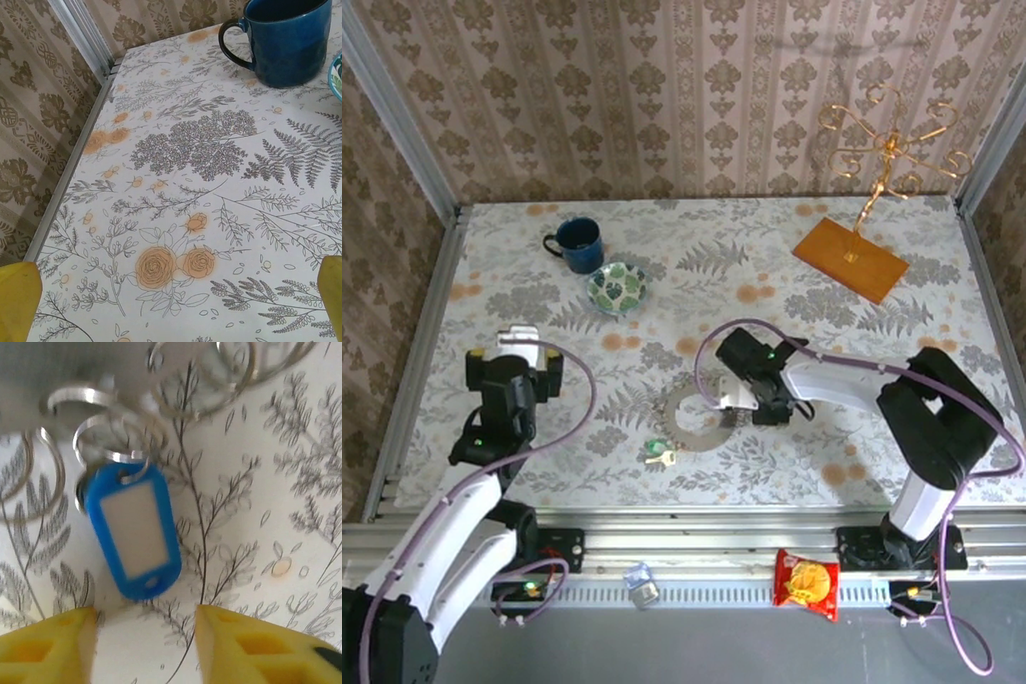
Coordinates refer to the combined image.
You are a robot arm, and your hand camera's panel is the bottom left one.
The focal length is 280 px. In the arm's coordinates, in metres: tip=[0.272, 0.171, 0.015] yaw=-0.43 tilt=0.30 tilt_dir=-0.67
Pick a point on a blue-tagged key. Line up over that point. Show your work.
Blue-tagged key: at (133, 531)
Where the gripper would land: (141, 607)
Offset right in the picture ~ -0.002 m
Offset up in the picture ~ 0.034 m
Picture right, in the arm's axes = (cos(yaw), sin(yaw)) = (cos(-0.43), sin(-0.43)) = (0.909, -0.417)
Picture up, in the arm's axes = (-sin(yaw), cos(yaw)) = (0.417, 0.909)
Move = offset right * picture right + offset up * picture up = -0.002 * (0.909, -0.417) + 0.034 * (0.417, 0.909) = (0.012, 0.032) m
Goal = tip + move = (0.272, 0.171) + (0.012, 0.032) = (0.284, 0.203) m
Length of the move = sqrt(0.012**2 + 0.032**2) = 0.034 m
Already lined up (within 0.02 m)? 0.034 >= 0.02, so no
